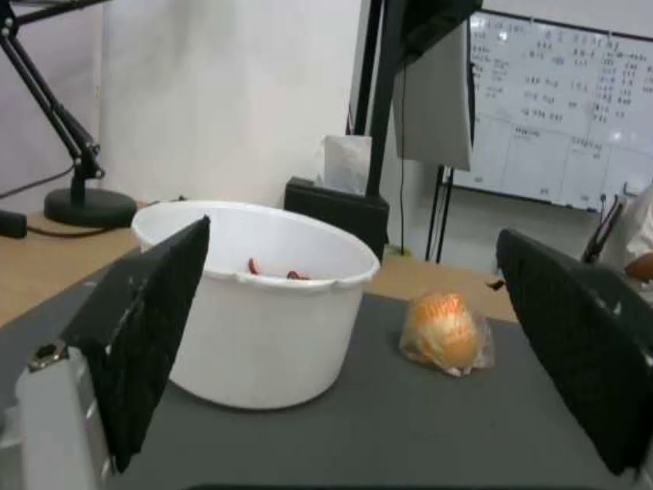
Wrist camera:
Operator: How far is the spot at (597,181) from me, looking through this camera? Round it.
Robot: Close to 2.91 m.
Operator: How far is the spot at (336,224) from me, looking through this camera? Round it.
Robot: Close to 0.73 m.
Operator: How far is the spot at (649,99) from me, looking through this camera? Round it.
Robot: Close to 2.78 m.
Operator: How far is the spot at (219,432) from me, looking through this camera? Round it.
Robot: Close to 0.28 m.
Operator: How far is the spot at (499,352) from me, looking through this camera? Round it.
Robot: Close to 0.49 m.
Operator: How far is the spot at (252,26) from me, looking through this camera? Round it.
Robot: Close to 0.79 m.
